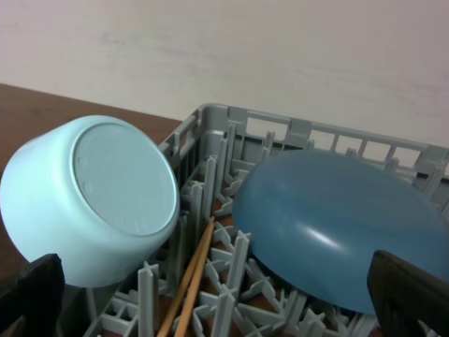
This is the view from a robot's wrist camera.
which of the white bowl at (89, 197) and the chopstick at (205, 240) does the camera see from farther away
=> the chopstick
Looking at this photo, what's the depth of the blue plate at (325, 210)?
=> about 9.3 inches
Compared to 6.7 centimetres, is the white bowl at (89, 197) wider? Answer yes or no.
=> yes
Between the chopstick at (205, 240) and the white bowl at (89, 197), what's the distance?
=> about 6.8 inches
